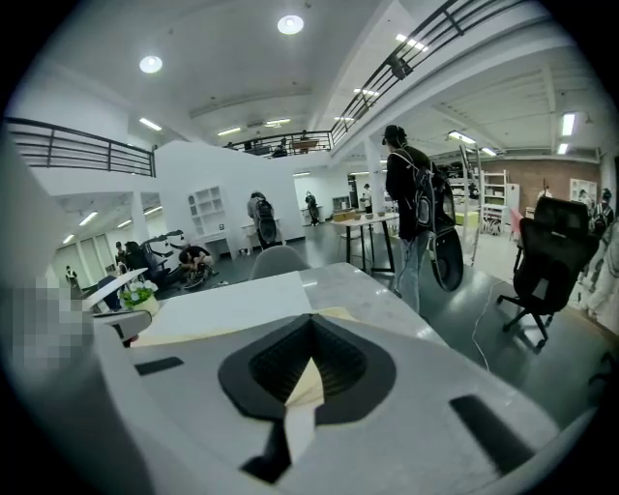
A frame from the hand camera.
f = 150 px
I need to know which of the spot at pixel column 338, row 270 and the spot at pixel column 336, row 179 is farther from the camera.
Ranking the spot at pixel column 338, row 270 and the spot at pixel column 336, row 179 by depth, the farther comes out as the spot at pixel column 336, row 179.
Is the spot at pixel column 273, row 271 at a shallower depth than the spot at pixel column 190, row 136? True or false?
True.
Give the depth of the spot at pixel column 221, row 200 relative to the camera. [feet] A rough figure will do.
The distance between the camera and the spot at pixel column 221, row 200 comes out to 11 feet.
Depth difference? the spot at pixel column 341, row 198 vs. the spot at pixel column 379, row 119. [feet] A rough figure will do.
The depth of the spot at pixel column 341, row 198 minus the depth of the spot at pixel column 379, row 119 comes out to 13 feet.
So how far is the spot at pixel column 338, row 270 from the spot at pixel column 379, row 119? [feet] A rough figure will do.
Measured in 3D, the distance from the spot at pixel column 338, row 270 to the spot at pixel column 379, row 119 is 11 feet.
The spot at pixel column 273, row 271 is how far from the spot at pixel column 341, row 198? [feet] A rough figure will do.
The actual distance between the spot at pixel column 341, row 198 and the spot at pixel column 273, row 271 is close to 20 feet.
